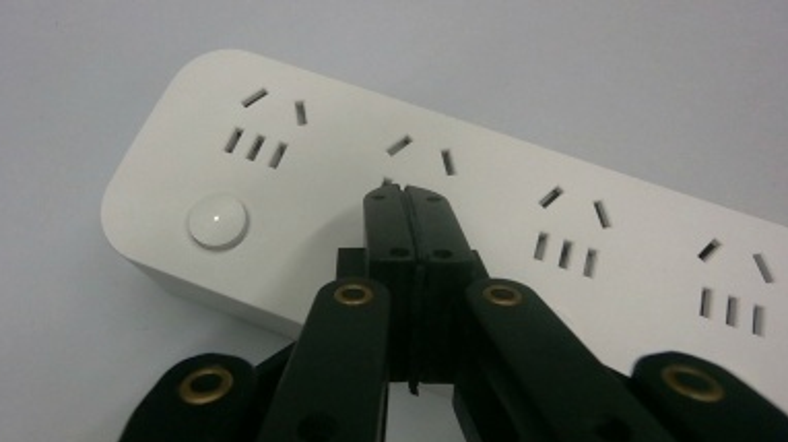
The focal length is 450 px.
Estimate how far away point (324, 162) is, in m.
0.119
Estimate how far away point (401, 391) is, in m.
0.129
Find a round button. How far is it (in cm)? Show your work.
Pixel: (217, 222)
Edge pixels: (188, 224), (246, 224)
Size in pixels = 246 − 188 = 58 px
Real size ≈ 1.4 cm
Depth = focal length × real size ÷ size in pixels = 450 × 1.4 ÷ 58 = 10.9 cm
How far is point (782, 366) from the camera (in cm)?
10.6
